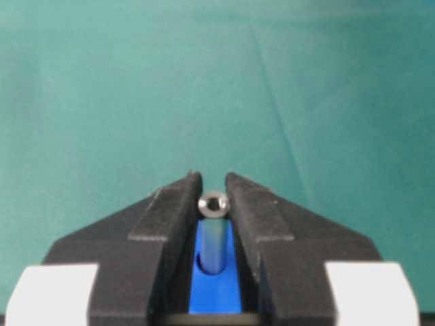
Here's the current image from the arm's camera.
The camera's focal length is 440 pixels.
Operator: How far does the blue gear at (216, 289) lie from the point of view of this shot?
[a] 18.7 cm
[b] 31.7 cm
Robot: [a]
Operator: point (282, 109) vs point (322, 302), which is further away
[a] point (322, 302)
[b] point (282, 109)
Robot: [b]
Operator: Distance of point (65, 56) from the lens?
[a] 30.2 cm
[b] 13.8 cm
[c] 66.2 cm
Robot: [a]
